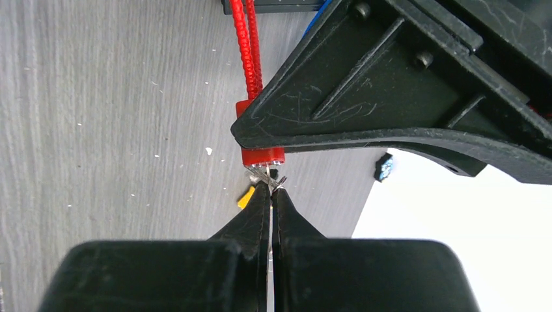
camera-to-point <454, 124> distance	101 mm.
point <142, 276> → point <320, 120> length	97 mm.
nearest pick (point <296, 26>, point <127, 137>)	Point <127, 137>.
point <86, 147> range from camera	253 mm.
